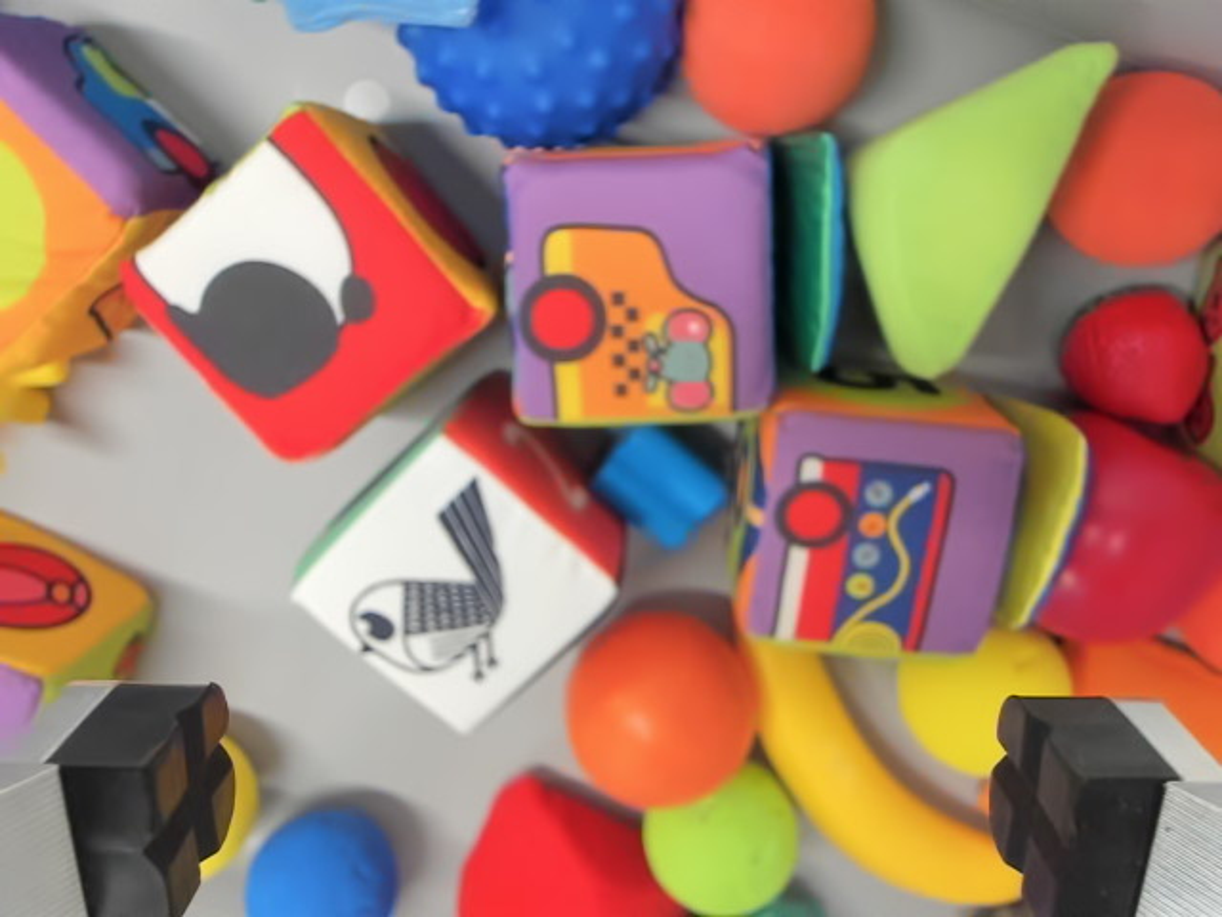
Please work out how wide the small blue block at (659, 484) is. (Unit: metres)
0.044
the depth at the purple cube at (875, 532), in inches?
11.8
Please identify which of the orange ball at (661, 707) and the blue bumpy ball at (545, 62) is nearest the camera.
blue bumpy ball
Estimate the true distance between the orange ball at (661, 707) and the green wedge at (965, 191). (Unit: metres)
0.194
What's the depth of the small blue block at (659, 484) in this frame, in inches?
13.7
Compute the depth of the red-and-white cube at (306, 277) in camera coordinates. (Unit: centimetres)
27.9
